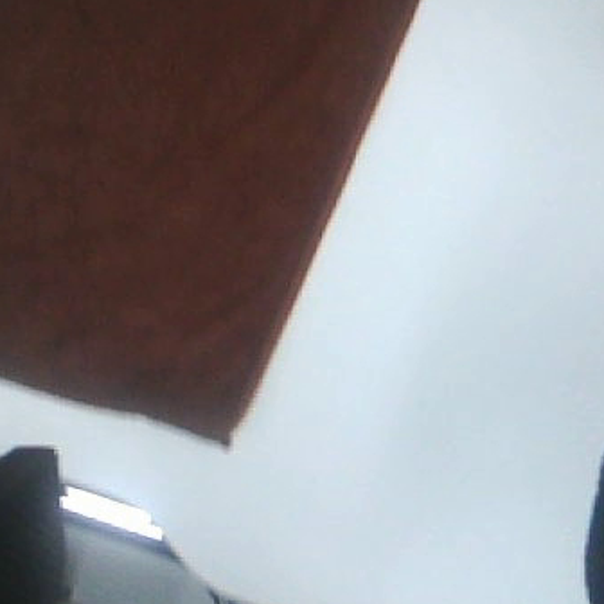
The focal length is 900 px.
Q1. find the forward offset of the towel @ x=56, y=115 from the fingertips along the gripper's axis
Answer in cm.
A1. 28.8 centimetres

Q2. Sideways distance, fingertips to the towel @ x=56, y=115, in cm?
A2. 11.0 centimetres left

